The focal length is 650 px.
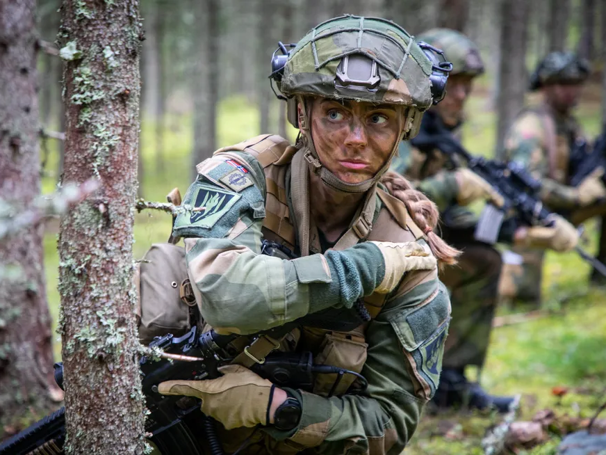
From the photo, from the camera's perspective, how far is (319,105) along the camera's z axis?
2.64 metres

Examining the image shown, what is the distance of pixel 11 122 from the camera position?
3707mm

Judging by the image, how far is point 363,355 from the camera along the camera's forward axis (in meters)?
2.74

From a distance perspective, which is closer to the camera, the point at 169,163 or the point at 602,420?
the point at 602,420

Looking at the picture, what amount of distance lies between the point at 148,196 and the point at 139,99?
676 inches

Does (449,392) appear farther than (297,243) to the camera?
Yes

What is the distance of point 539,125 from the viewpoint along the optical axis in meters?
7.63

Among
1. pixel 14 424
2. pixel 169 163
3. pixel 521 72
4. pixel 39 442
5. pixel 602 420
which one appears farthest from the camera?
pixel 169 163

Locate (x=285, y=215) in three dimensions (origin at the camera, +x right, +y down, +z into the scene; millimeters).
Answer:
(-72, -52, 2758)

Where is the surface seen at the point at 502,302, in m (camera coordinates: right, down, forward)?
(2.67, 1.00, 8.67)

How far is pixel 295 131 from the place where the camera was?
26657 millimetres

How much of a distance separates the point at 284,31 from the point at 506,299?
11.6 m

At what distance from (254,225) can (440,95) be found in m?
1.00

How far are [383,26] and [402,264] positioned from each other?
1.00 m

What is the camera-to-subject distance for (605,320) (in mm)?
7528

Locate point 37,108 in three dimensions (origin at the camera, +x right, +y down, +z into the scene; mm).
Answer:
(-1598, -714, 3921)

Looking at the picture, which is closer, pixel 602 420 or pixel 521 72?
pixel 602 420

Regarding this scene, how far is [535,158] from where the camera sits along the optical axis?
7529mm

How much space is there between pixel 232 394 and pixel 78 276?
75 cm

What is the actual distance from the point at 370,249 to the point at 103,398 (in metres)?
1.08

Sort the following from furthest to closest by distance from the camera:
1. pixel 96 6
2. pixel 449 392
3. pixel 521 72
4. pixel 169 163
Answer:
pixel 169 163 > pixel 521 72 > pixel 449 392 > pixel 96 6

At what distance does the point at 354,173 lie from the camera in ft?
8.69

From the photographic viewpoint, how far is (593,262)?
24.0 feet
